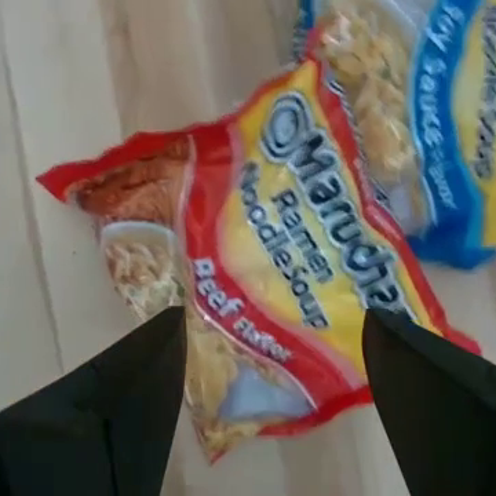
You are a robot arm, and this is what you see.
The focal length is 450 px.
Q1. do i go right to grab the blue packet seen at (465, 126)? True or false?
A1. true

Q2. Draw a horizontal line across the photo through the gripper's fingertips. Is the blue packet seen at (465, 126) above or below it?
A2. above

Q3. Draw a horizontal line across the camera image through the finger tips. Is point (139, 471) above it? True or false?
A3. false

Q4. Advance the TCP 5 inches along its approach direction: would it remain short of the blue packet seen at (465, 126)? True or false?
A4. false

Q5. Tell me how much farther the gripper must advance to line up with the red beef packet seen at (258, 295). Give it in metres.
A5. 0.045 metres

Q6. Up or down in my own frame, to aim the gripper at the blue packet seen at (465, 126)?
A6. up

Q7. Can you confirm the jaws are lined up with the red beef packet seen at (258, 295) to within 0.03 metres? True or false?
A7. true

